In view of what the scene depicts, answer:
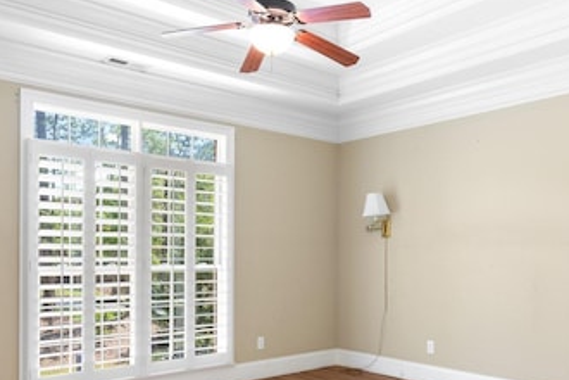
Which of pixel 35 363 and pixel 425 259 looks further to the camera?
pixel 425 259

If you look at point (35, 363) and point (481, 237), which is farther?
point (481, 237)

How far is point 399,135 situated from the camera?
5618 mm

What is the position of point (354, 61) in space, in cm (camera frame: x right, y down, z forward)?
(43, -76, 334)

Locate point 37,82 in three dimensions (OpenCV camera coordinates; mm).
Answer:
(-1878, -795, 4339)

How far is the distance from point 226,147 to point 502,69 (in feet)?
8.55

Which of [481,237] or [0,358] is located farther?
[481,237]

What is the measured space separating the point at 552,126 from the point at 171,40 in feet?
10.3

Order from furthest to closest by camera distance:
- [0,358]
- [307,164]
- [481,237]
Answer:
1. [307,164]
2. [481,237]
3. [0,358]

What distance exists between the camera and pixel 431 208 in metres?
5.21

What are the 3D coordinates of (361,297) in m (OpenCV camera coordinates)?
(0.86, 1.21, 5.79)

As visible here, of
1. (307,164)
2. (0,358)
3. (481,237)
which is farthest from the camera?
(307,164)

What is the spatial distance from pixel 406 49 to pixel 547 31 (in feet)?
3.89

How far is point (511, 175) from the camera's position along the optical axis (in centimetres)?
460

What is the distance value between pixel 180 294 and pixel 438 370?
2557 millimetres

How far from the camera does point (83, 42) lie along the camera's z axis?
4092 millimetres

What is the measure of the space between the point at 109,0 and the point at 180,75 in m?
0.96

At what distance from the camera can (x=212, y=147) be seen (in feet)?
17.8

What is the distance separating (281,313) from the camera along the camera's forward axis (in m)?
5.56

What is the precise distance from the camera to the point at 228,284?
5156 mm

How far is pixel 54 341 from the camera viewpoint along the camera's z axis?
409 cm

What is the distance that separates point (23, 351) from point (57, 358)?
0.80ft

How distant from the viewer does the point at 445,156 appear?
16.9 feet
